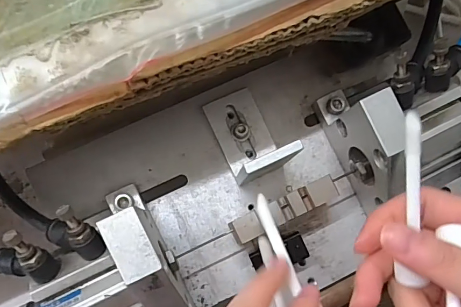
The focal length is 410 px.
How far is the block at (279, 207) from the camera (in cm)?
25.4
